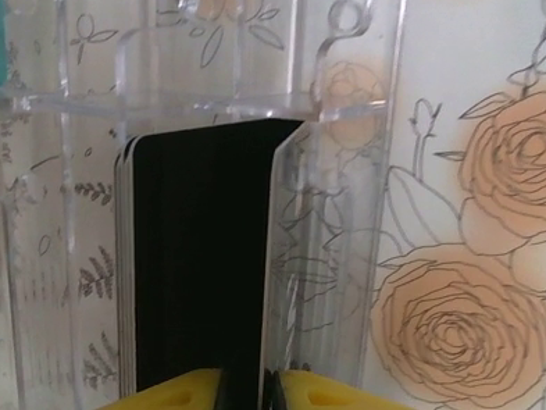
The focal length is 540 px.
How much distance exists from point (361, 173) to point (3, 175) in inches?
4.92

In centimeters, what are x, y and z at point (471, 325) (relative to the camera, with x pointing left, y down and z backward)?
(-4.4, 2.7, -12.3)

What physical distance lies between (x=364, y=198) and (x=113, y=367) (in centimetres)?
10.6

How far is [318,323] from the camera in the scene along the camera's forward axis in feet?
0.46

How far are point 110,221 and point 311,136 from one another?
2.80 inches

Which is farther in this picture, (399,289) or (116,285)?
(116,285)

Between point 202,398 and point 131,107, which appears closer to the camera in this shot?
point 202,398

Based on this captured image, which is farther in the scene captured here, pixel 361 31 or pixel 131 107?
pixel 131 107

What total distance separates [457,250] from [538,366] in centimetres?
3.0

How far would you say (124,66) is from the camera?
14.7 cm

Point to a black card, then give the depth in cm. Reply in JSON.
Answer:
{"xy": [203, 266], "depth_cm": 9.9}

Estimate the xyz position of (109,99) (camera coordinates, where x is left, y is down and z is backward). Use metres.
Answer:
(0.047, -0.030, -0.152)

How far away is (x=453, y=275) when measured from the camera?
0.12m

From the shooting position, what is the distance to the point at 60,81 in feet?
0.52

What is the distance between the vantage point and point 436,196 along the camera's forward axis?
0.392 feet

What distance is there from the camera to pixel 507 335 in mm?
120

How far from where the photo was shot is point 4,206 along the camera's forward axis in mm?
183

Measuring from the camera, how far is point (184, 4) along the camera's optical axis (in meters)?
0.13
